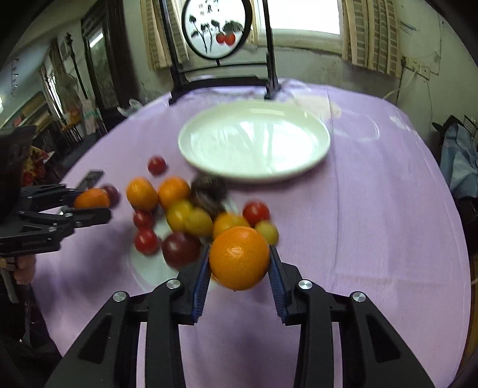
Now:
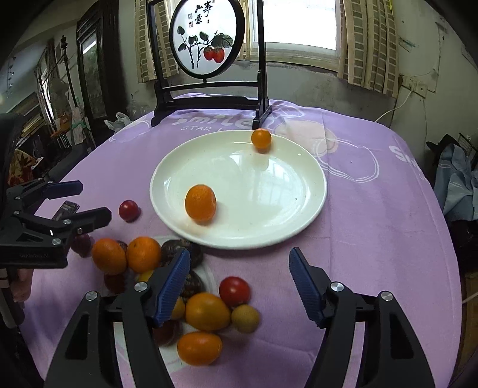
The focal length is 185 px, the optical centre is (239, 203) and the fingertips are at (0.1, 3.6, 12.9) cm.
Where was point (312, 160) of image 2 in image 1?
[317, 121]
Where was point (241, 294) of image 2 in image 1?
[262, 211]
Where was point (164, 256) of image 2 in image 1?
[192, 190]
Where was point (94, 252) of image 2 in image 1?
[128, 191]
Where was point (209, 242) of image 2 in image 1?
[232, 176]
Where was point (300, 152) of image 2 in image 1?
[306, 115]
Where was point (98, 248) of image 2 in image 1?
[133, 185]
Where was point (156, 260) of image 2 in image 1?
[186, 193]
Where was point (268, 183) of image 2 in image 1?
[280, 139]
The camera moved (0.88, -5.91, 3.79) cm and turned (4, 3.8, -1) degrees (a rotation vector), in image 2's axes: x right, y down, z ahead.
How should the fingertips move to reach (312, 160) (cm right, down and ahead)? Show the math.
Match in image 1: (317, 121)
Lens distortion: too large to triangulate
Depth by eye ≈ 27.7 cm
Right of the camera ≈ 11.8 cm
Down from the camera ≈ -7.0 cm
From the fingertips = (right, down, depth) - fingertips = (11.8, -7.0, 27.7) - (0.1, 3.6, 12.9) = (11.7, -10.6, 14.8) cm
Between the fingers? no
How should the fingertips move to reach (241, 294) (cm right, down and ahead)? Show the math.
Match in image 1: (262, 211)
Lens distortion: too large to triangulate
Depth by eye ≈ 15.1 cm
Right of the camera ≈ 0.1 cm
Down from the camera ≈ 8.1 cm
From the fingertips = (right, down, depth) - fingertips = (0.1, 8.1, 15.1) - (0.1, 3.6, 12.9) = (0.0, 4.5, 2.2) cm
Between the fingers? no
